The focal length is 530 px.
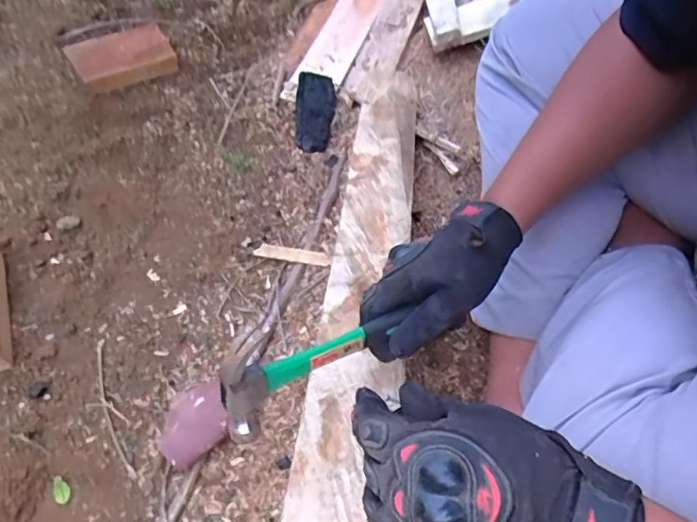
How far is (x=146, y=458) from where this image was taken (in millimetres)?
616

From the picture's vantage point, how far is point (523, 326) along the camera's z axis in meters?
0.541

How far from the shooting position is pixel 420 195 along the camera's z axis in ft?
2.660

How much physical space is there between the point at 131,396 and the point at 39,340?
0.143 m

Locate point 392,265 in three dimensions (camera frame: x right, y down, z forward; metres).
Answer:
(0.039, 0.004, 0.463)

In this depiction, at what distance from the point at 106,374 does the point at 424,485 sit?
1.736 ft

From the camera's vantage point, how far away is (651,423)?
0.349 meters

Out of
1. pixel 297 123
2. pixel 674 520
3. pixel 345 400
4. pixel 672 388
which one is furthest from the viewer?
pixel 297 123

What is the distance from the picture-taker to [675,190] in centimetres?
53.1

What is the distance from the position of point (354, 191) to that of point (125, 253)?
0.340 m

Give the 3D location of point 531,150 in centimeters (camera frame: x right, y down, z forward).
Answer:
(16.6, -10.0, 47.7)

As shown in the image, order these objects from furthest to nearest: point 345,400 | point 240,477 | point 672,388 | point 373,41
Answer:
point 373,41, point 240,477, point 345,400, point 672,388

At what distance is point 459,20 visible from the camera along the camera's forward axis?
0.937 m

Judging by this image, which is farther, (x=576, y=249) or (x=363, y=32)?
(x=363, y=32)

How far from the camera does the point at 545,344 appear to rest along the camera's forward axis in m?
0.504

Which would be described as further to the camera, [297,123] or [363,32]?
[363,32]

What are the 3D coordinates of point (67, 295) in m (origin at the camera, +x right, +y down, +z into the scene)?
(-0.375, 0.046, 0.708)

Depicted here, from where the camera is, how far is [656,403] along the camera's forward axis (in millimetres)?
362

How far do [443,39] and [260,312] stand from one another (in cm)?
58.6

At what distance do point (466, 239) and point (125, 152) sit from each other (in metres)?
0.626

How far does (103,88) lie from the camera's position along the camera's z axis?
2.924 ft

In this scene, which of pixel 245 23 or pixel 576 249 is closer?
pixel 576 249

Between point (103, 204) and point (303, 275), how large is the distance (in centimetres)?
32.7
